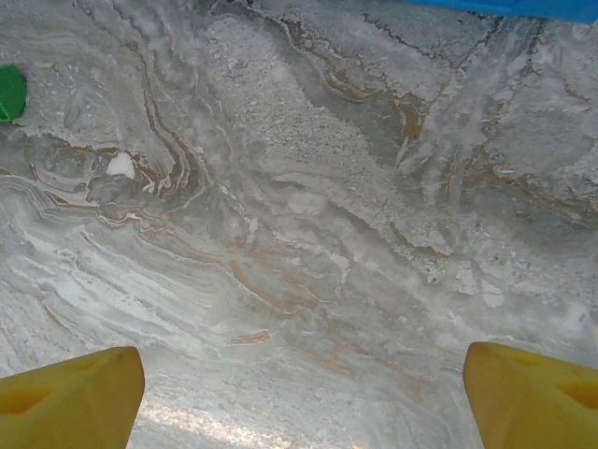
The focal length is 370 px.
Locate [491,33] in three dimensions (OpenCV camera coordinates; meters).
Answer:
(0.125, -0.125, 0.236)

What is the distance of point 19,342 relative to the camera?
9.69 inches

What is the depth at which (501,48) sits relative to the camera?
0.23 m

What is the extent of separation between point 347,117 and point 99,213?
18.2 centimetres

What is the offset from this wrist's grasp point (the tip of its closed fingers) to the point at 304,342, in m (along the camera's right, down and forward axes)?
(0.001, 0.037, 0.132)

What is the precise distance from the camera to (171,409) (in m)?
0.23

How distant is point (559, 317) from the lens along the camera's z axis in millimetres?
210

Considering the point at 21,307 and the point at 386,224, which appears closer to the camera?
the point at 386,224

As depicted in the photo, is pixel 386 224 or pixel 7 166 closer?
pixel 386 224

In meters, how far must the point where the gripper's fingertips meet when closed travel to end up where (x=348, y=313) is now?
0.14

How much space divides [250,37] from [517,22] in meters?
0.18

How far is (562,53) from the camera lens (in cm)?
22.9

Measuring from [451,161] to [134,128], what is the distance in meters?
0.22

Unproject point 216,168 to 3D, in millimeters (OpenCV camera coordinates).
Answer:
(-57, -38, 246)

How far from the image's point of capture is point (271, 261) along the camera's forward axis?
0.767 ft

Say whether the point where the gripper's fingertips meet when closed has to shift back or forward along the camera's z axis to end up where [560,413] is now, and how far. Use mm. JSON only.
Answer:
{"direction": "back", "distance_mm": 32}

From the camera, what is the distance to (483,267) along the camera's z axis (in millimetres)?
218

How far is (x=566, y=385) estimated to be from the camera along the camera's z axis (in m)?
0.07

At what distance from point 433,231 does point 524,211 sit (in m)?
0.06

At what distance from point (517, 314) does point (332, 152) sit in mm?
149

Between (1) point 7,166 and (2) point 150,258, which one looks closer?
(2) point 150,258

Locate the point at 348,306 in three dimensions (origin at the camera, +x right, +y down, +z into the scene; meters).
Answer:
(0.030, 0.050, 0.225)

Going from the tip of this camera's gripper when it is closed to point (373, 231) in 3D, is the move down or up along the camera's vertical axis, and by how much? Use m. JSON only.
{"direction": "up", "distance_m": 0.031}

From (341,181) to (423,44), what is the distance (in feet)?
0.35

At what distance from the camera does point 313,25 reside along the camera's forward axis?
9.91 inches
